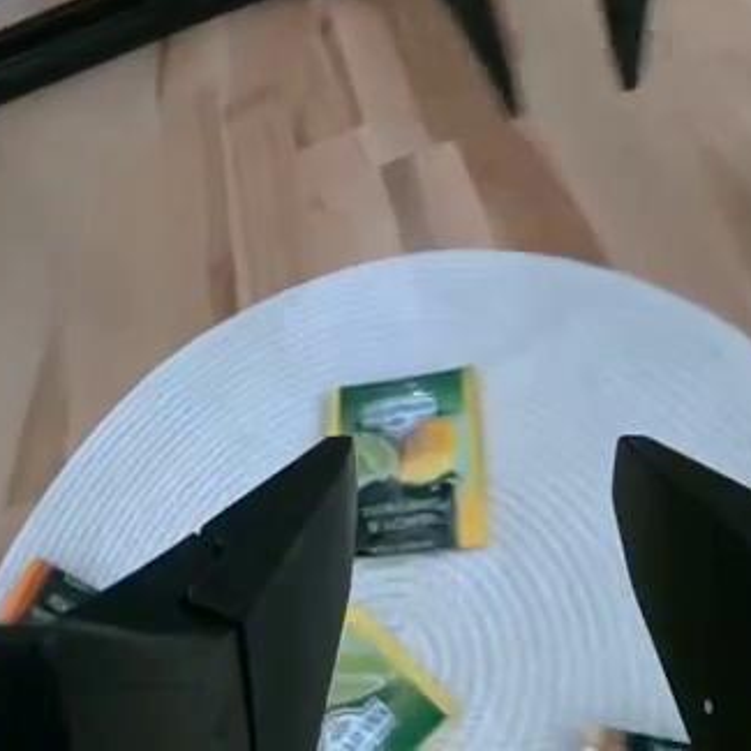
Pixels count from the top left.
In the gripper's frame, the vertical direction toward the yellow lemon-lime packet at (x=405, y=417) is down.
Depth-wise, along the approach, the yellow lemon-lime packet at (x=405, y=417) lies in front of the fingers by 18.3 centimeters.
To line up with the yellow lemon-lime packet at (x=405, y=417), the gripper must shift left.
